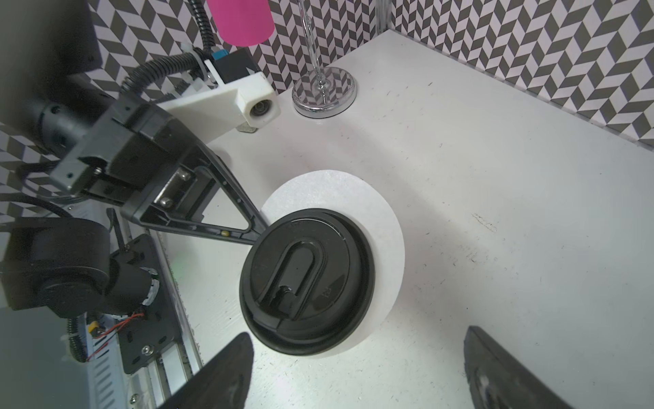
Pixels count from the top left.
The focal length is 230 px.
Question: Roughly how far is pixel (198,146) from pixel (250,324) in the actual scene?
Answer: 119 mm

Question: Estimate the distance between the camera and pixel (262,281).
Answer: 147 mm

Question: In this image, is pixel (250,324) over 100 mm away from the camera?
Answer: Yes

Question: how far away is pixel (578,287) from pixel (98,290)
Answer: 581 mm

Question: From this vantage point, how far off is pixel (455,67)?
Answer: 543 mm

Question: how far away is pixel (559,105) from pixel (262,281)
Answer: 585 mm

